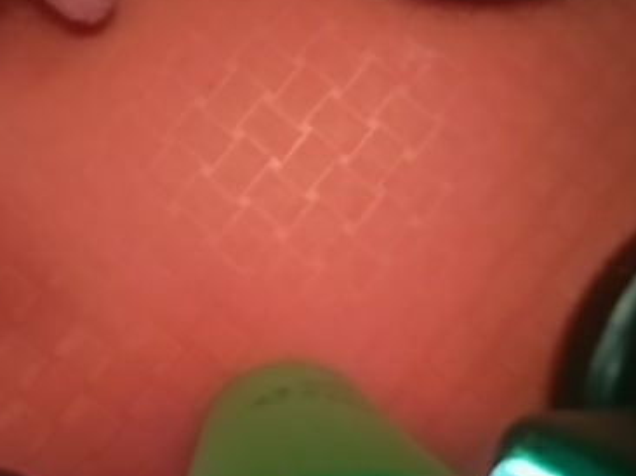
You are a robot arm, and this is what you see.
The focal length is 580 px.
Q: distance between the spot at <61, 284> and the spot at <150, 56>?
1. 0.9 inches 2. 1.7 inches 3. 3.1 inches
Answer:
2. 1.7 inches
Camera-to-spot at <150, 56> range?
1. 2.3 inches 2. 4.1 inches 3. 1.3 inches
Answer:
2. 4.1 inches
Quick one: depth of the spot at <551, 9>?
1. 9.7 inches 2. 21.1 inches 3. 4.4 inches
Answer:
3. 4.4 inches
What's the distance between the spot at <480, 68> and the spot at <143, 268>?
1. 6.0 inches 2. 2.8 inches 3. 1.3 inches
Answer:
2. 2.8 inches
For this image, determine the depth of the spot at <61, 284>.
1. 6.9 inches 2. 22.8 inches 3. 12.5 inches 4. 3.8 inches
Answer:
4. 3.8 inches
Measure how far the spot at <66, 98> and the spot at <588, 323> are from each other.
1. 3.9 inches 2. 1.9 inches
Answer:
1. 3.9 inches
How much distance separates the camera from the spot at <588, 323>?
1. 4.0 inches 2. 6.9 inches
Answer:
1. 4.0 inches
